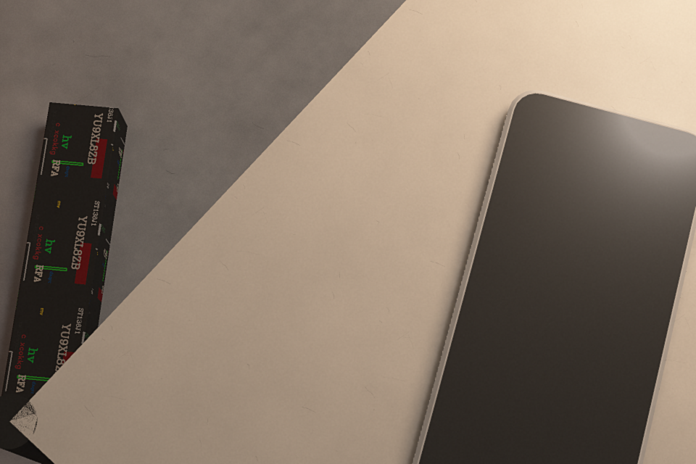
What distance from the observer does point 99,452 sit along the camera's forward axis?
45.0cm

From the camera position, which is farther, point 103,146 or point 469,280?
point 103,146

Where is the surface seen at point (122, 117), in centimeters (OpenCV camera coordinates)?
(-14.6, -7.5, 84.4)

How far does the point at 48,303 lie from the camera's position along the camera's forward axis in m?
0.795

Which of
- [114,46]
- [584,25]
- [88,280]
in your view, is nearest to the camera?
[584,25]

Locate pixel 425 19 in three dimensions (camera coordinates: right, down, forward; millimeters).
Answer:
(30, -81, 492)

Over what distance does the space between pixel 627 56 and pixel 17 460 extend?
19.29 inches

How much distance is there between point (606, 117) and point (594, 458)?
0.123 m

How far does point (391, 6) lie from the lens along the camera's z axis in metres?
0.884

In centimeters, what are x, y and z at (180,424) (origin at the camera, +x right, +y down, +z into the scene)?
(-5.8, 6.7, 45.3)

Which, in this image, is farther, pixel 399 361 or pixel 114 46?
pixel 114 46

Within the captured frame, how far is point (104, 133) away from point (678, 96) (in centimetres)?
43.9

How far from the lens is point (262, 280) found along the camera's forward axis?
0.466m

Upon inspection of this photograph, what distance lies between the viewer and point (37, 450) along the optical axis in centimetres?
47.1

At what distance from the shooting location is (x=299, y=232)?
47.0cm

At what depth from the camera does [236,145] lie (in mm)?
858

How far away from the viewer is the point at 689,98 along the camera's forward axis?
483mm

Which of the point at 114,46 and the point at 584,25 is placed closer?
the point at 584,25

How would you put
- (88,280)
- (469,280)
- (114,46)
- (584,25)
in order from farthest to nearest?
1. (114,46)
2. (88,280)
3. (584,25)
4. (469,280)

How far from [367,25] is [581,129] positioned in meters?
0.427

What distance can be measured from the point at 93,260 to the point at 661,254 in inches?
17.12

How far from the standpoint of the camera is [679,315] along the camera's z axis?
1.515 ft

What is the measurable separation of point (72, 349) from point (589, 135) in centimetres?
42.0
